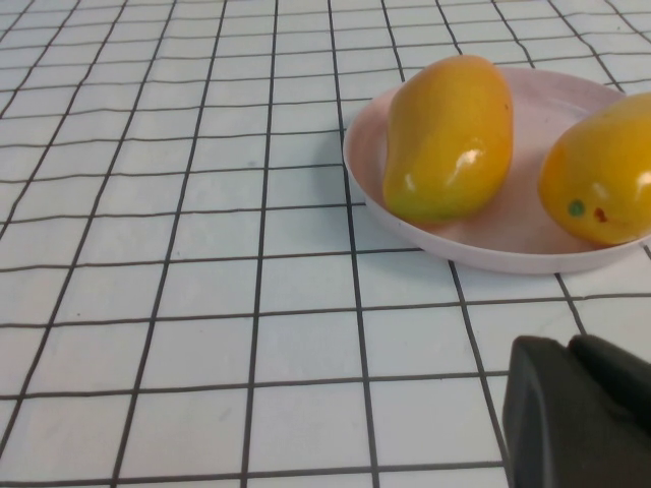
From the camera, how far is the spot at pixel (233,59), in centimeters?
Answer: about 49.2 cm
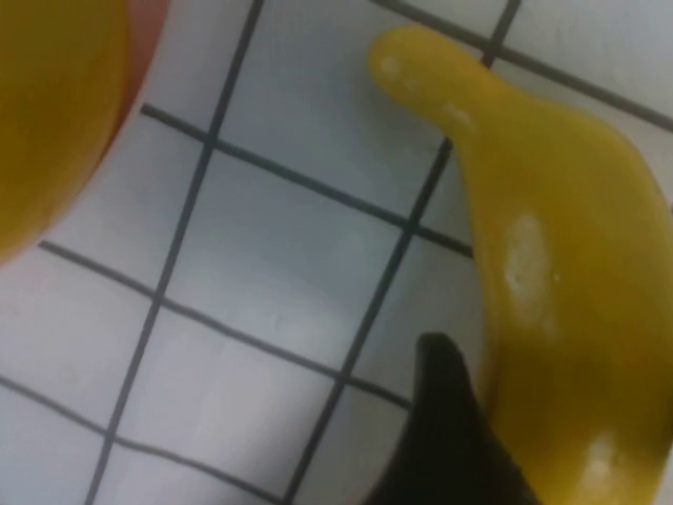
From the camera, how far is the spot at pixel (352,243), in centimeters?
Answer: about 16.1 cm
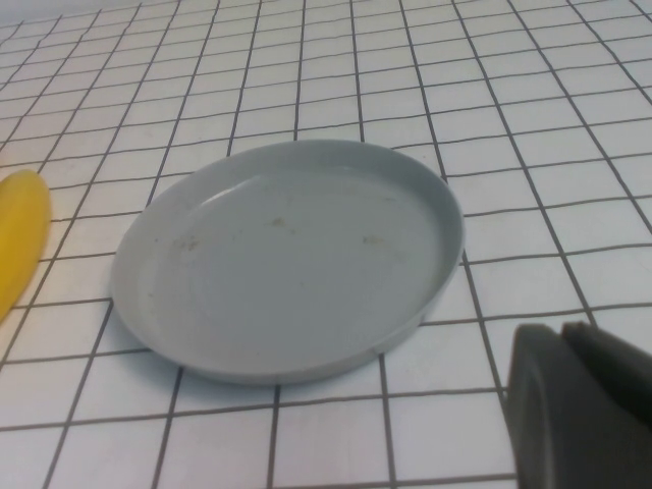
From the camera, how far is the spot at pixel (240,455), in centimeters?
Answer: about 25.5 cm
